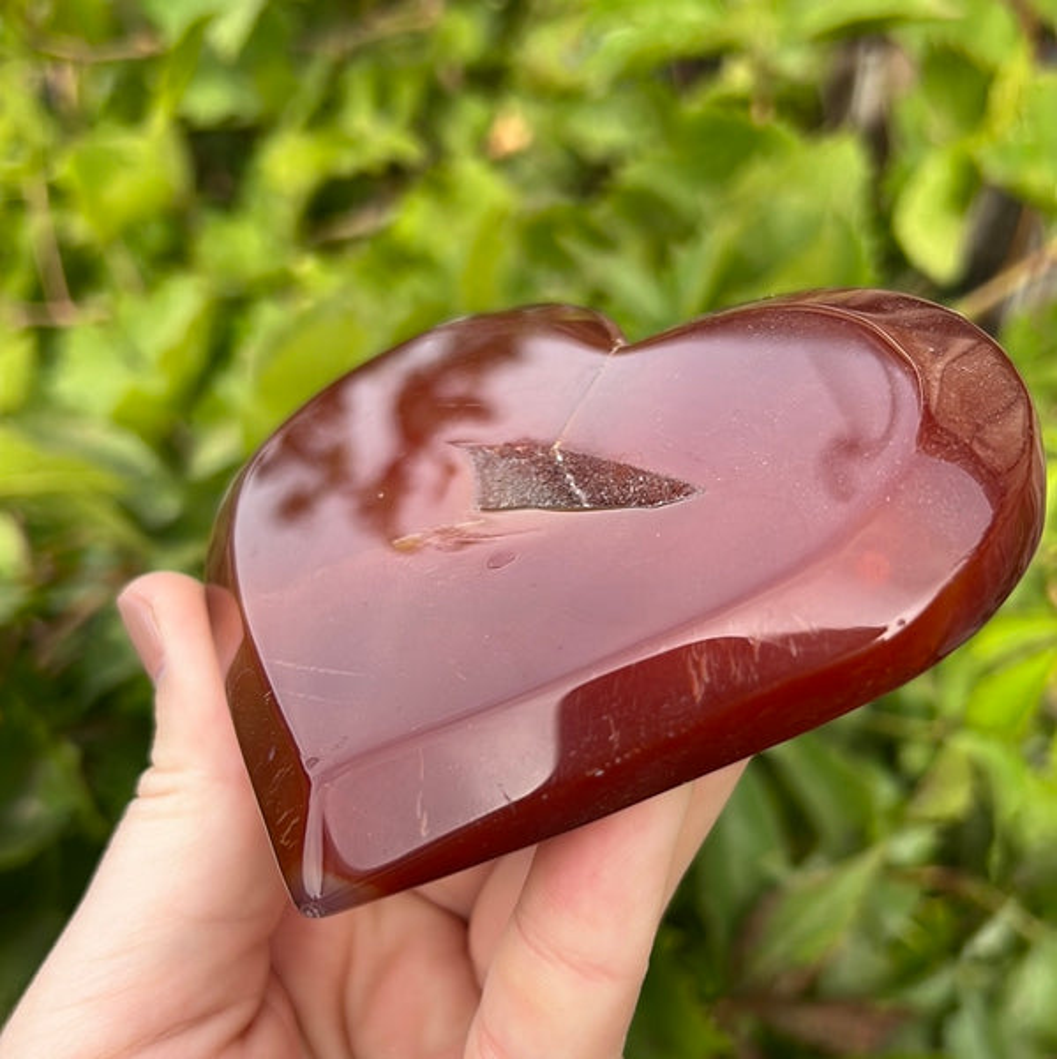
Question: How far back from the lens is the polished stone heart located at 606,567?
A. 169.1 centimeters
B. 22.1 centimeters
C. 85.8 centimeters
D. 43.5 centimeters
Answer: B. 22.1 centimeters

Question: Work out how long the polished stone heart located at 606,567 is.
A. 6.6 centimeters
B. 17.7 centimeters
C. 10.8 centimeters
D. 4.0 centimeters
Answer: C. 10.8 centimeters

